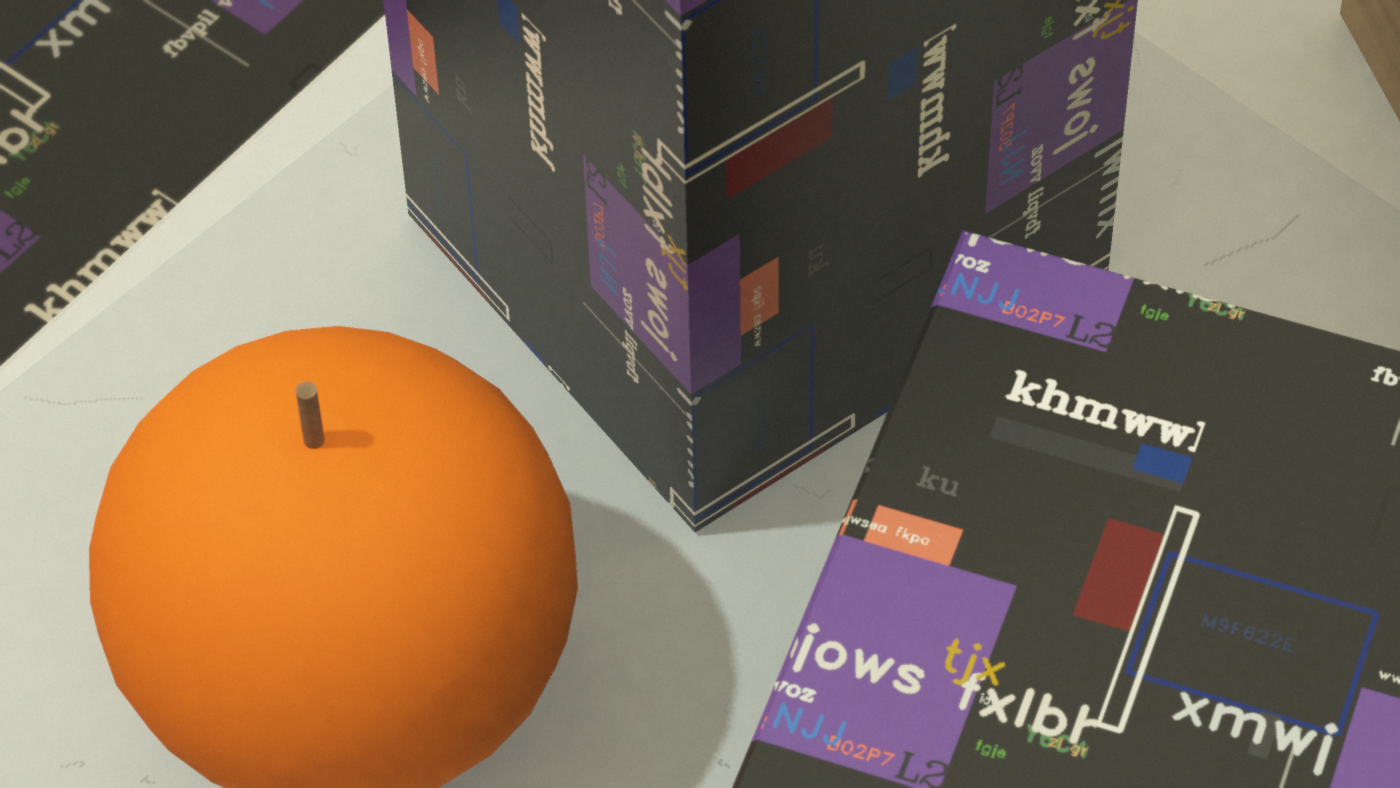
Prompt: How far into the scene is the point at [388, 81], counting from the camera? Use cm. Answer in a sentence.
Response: Looking through the camera, the point at [388, 81] is about 58.9cm away.

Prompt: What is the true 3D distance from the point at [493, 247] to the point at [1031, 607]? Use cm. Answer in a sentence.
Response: The point at [1031, 607] lies at a distance from the point at [493, 247] of about 12.3cm.

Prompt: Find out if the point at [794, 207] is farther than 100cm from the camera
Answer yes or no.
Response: no

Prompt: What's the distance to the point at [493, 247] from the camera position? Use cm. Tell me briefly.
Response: The point at [493, 247] is at a depth of 55.0cm.

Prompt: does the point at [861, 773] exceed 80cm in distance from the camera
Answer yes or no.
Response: no

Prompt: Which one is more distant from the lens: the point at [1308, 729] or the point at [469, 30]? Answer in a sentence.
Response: Of the point at [1308, 729] and the point at [469, 30], the more distant from the viewpoint is the point at [469, 30].

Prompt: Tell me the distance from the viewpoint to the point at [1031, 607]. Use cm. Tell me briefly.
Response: The point at [1031, 607] sits 45.5cm from the camera.

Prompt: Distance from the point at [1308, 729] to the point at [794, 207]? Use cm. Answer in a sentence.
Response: The straight-line distance between the point at [794, 207] and the point at [1308, 729] is 9.7cm.

